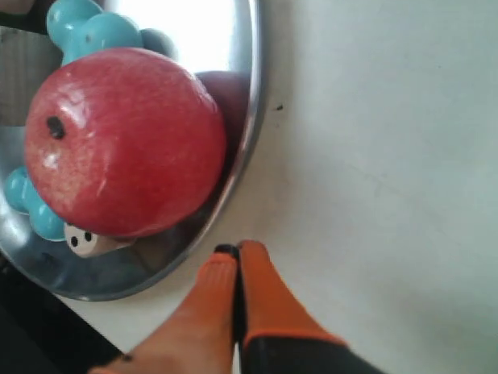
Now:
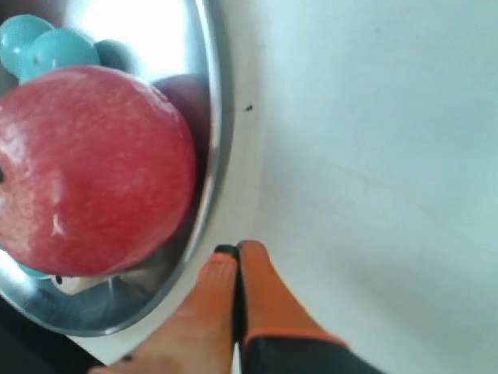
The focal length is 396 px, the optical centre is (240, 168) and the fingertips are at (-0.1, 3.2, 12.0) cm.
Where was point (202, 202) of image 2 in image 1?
[226, 186]
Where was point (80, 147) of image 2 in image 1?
[139, 117]
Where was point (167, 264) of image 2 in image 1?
[180, 243]
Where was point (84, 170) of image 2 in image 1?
[141, 138]
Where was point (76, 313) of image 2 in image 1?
[79, 278]
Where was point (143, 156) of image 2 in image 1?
[189, 134]
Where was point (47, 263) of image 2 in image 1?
[89, 217]
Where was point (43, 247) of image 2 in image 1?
[90, 201]
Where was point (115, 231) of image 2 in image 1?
[155, 196]
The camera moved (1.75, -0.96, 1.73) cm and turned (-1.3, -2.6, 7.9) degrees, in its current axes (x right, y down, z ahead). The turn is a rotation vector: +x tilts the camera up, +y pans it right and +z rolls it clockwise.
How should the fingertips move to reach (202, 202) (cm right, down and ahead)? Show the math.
Same point in image 1: (226, 186)
Lens distortion: small
With the camera's turn undone = (226, 186) rotated by (1.3, 2.6, -7.9) degrees = (246, 178)
Parallax in x = 246 - 202 = 44 px
Pixels from centre = 246 - 240 = 6 px
Depth = (focal length * move right - pixels from centre * move ahead) / parallax = (396 * 1.75 - 6 * 1.73) / 44 = (693 - 10.38) / 44 = 682.62 / 44 = 15.5 cm
Right of the camera = (x - centre x) * depth / focal length = (202 - 240) * 15.5 / 396 = -1.5 cm
Down from the camera = (y - centre y) * depth / focal length = (202 - 168) * 15.5 / 396 = 1.3 cm
Offset = (right, down, depth) - fingertips = (-1.5, 1.3, 15.5) - (-0.1, 3.2, 12.0) = (-1.4, -1.9, 3.5) cm
Would the fingertips close on that exact spot? no
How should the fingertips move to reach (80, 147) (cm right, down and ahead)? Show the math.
Same point in image 1: (139, 117)
Lens distortion: small
With the camera's turn undone = (139, 117) rotated by (1.3, 2.6, -7.9) degrees = (151, 122)
Parallax in x = 151 - 80 = 71 px
Pixels from centre = 151 - 240 = -89 px
Depth = (focal length * move right - pixels from centre * move ahead) / parallax = (396 * 1.75 - (-89) * 1.73) / 71 = (693 - (-153.97)) / 71 = 846.97 / 71 = 11.9 cm
Right of the camera = (x - centre x) * depth / focal length = (80 - 240) * 11.9 / 396 = -4.8 cm
Down from the camera = (y - centre y) * depth / focal length = (147 - 168) * 11.9 / 396 = -0.6 cm
Offset = (right, down, depth) - fingertips = (-4.8, -0.6, 11.9) - (-0.1, 3.2, 12.0) = (-4.7, -3.8, -0.1) cm
Would the fingertips close on that exact spot? no
